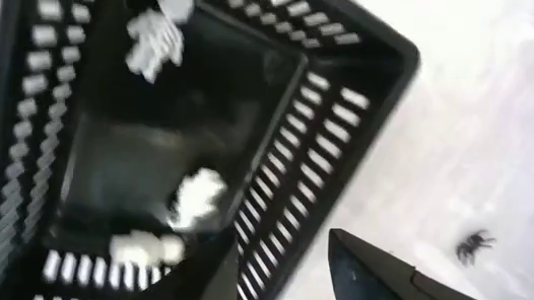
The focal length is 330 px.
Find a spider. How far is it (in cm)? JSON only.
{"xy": [475, 245], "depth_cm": 26.8}
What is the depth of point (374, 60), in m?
0.116
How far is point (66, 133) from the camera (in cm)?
13.4
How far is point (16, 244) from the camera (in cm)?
12.4
